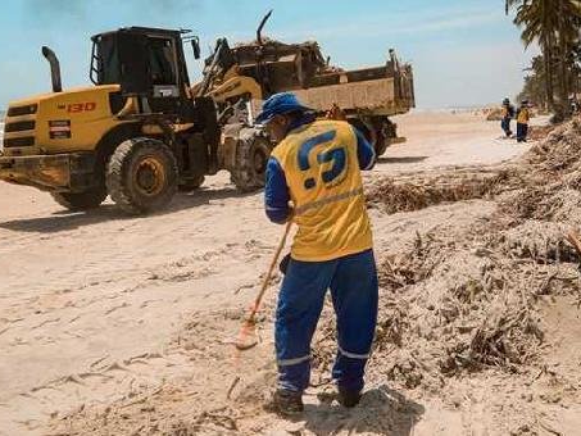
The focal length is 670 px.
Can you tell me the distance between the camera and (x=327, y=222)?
3.57m

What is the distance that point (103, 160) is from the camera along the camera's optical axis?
10115mm

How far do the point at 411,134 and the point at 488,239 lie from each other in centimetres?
2708

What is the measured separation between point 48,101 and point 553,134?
7.49 m

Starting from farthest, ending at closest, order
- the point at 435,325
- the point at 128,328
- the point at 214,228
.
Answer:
the point at 214,228
the point at 128,328
the point at 435,325

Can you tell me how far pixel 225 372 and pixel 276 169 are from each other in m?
1.53

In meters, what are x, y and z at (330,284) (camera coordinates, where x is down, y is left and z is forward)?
(0.36, -0.22, 3.69)

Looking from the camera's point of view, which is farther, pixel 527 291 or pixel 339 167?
pixel 527 291

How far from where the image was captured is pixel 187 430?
11.8 feet

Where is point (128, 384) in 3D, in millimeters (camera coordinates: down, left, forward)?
(1062, 1034, 4248)

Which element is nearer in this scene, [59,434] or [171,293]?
[59,434]

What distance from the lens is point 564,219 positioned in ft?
17.6

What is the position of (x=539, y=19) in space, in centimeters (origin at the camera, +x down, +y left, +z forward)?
(-1041, -1306, 3553)

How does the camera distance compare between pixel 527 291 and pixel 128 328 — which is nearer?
pixel 527 291

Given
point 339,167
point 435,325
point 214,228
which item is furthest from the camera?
point 214,228

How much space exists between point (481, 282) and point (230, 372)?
1774mm

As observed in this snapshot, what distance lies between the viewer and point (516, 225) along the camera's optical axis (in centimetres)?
592

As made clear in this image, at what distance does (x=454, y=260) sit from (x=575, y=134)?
204 inches

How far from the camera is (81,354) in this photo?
4735 millimetres

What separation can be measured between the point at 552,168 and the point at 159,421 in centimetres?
653

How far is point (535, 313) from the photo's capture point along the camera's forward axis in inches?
168

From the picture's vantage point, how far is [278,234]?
26.2 feet

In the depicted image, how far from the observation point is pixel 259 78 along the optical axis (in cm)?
1538
